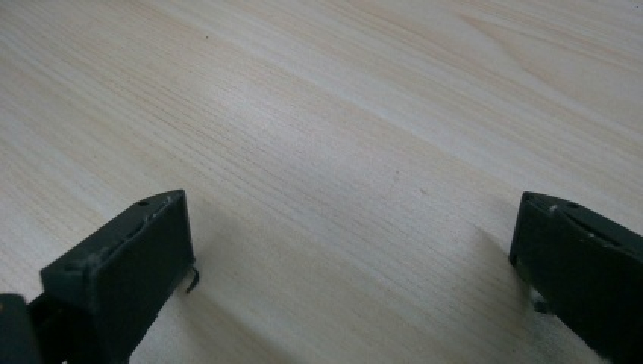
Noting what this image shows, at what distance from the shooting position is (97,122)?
0.122 metres

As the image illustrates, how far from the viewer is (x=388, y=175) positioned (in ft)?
0.370

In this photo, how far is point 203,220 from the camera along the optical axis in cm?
10.5

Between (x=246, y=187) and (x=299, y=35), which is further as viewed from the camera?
(x=299, y=35)

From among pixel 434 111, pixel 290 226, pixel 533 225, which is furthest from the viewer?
pixel 434 111

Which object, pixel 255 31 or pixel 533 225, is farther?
pixel 255 31

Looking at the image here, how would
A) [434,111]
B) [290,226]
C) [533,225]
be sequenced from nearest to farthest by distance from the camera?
[533,225], [290,226], [434,111]

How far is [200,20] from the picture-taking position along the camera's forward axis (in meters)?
0.147

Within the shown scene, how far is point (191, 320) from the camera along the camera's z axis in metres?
0.092

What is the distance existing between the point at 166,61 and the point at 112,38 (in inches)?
1.15

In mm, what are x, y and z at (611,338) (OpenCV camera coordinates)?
(55, 30, 62)

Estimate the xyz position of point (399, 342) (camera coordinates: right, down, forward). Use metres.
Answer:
(0.022, 0.044, 0.090)

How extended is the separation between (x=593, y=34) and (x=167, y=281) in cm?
19.1

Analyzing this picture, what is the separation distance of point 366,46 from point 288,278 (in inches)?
3.95

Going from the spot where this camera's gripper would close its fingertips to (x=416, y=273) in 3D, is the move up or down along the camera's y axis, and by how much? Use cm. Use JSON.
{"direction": "down", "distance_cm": 2.1}

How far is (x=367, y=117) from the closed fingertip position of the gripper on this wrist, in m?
0.034

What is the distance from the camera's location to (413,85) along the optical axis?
0.429 feet

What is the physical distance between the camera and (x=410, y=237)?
0.338 ft

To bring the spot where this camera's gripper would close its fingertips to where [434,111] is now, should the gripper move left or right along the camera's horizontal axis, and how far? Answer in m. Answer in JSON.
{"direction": "right", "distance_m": 0.034}

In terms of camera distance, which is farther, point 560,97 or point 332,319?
point 560,97

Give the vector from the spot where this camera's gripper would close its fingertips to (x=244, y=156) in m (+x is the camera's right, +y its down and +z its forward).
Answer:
(-0.035, -0.015, 0.003)

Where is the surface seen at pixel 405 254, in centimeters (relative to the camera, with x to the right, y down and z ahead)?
(2.6, 2.2, 10.1)

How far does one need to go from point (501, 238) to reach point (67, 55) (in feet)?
0.595

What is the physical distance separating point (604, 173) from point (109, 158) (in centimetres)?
17.3

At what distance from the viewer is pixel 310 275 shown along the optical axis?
98mm

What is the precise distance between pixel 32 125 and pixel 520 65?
19.3 cm

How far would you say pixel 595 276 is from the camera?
0.209 feet
